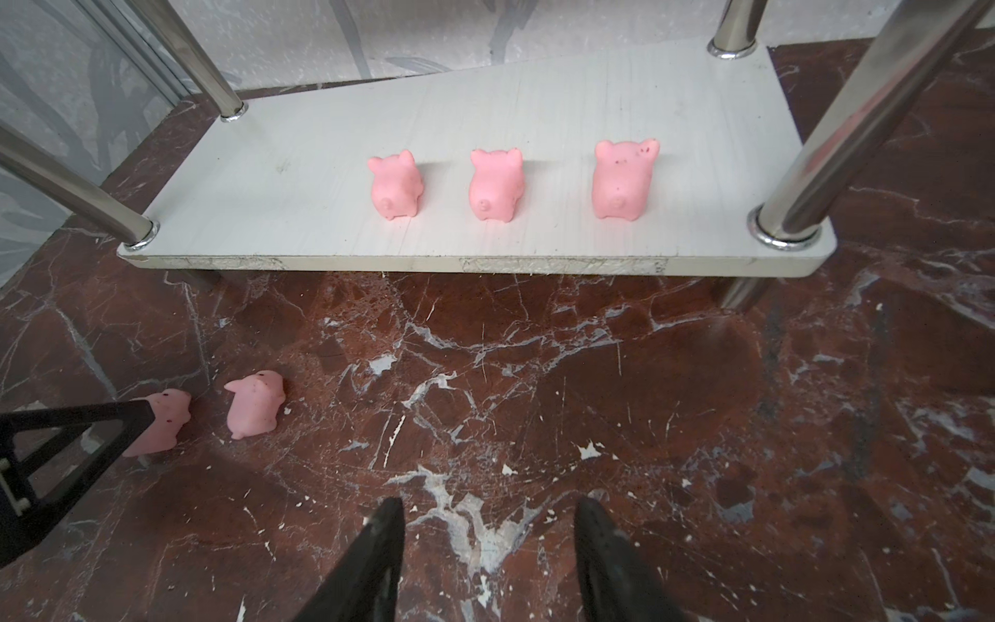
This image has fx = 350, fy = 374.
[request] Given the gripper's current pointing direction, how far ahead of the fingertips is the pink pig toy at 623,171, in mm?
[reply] Roughly 136 mm ahead of the tips.
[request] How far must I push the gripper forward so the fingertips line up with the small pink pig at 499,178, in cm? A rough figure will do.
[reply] 15 cm forward.
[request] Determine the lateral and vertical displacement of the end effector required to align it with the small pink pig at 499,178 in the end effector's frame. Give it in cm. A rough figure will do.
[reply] Move the gripper 1 cm to the right and 6 cm up.
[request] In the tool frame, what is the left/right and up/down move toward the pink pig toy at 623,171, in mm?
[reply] To line the gripper up with the pink pig toy at 623,171 in its own frame, it should move 77 mm to the right and 66 mm up.
